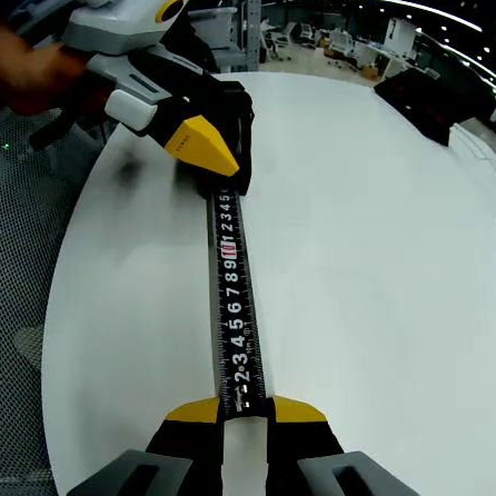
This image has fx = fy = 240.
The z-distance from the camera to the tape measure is eleven centimetres.
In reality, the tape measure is two centimetres wide.
